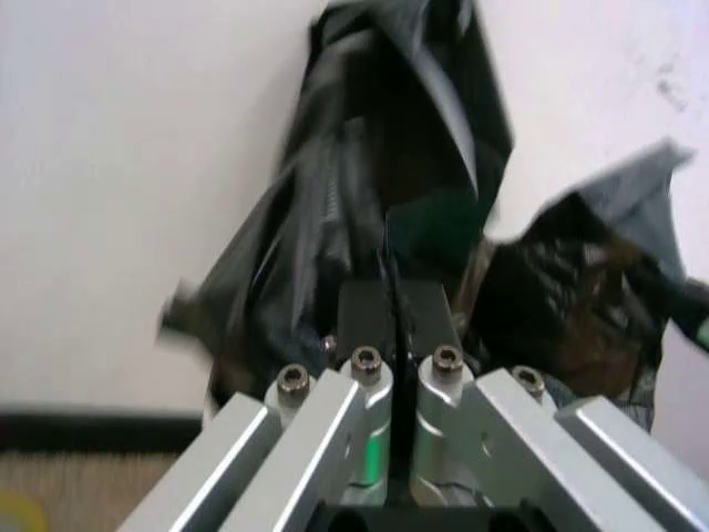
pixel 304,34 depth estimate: 0.40 metres
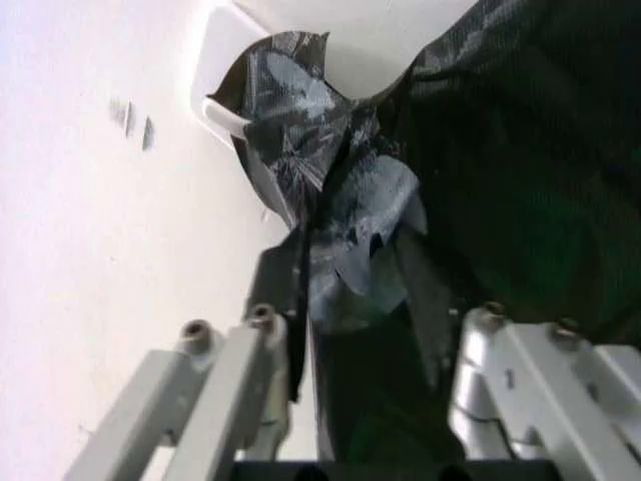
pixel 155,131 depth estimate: 0.20 metres
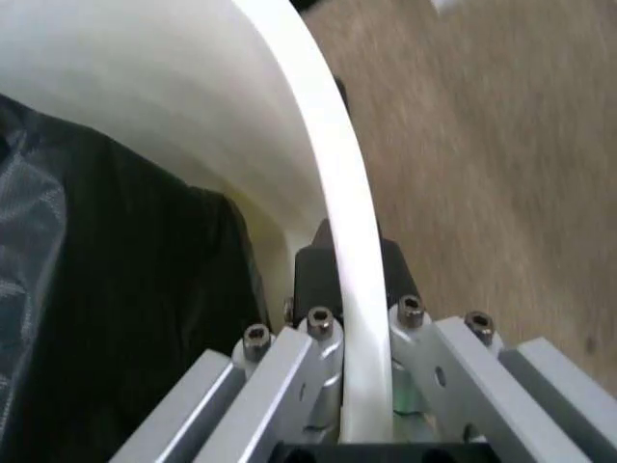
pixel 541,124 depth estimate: 0.33 metres
